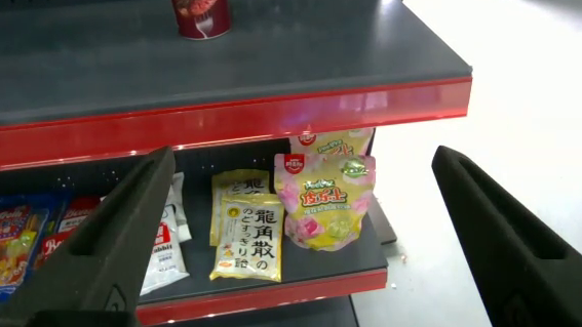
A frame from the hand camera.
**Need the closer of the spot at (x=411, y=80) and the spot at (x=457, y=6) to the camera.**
spot at (x=411, y=80)

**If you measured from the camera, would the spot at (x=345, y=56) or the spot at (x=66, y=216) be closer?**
spot at (x=345, y=56)

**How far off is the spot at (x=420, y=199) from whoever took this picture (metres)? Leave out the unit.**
1.43

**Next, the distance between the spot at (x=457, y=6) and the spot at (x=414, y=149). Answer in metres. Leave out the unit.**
1.47

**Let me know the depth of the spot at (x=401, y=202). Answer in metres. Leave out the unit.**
1.41

